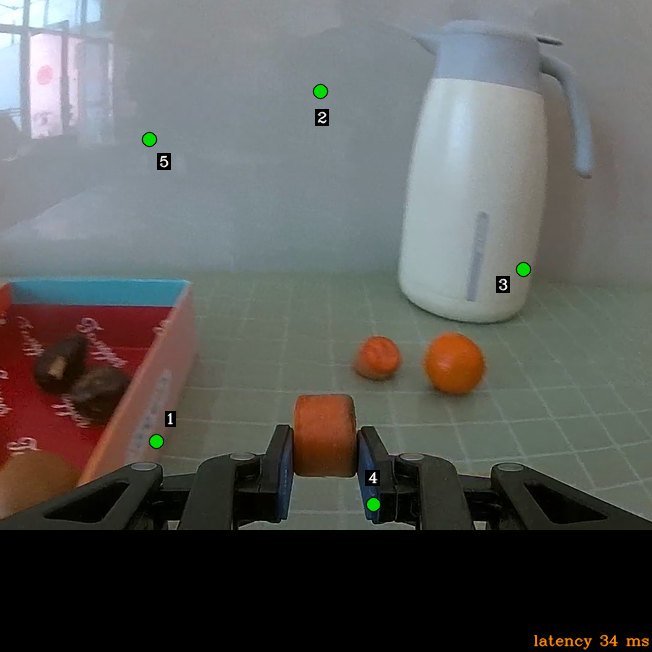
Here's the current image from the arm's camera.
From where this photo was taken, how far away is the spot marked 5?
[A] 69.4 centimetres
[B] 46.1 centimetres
B
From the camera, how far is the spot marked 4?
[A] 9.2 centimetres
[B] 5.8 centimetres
A
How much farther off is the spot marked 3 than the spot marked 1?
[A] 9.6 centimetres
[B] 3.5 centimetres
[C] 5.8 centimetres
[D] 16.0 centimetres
D
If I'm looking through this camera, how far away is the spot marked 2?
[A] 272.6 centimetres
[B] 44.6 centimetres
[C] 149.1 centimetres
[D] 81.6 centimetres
B
